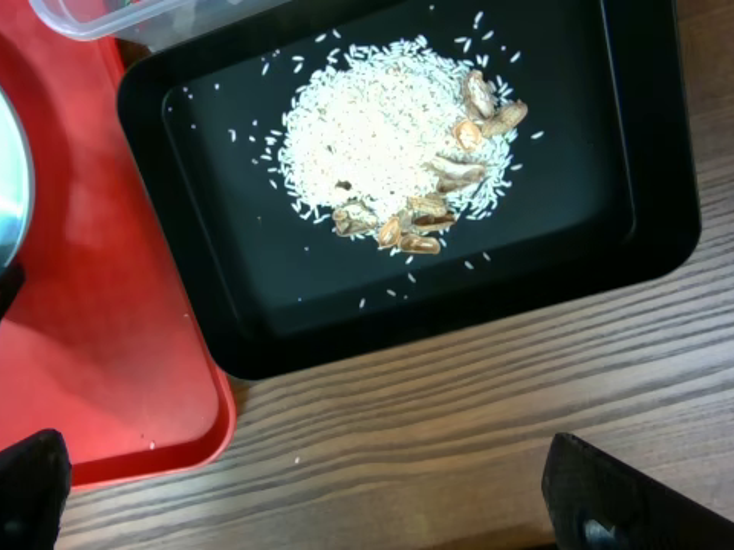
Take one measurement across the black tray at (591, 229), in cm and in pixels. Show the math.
True span ≈ 27.0 cm
Opposite edges: (159, 219), (683, 88)
Span in the image = sqrt((683 - 159)^2 + (219 - 88)^2) = 540 px
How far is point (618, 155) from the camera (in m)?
0.275
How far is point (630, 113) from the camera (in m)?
0.264
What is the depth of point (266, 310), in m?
0.319
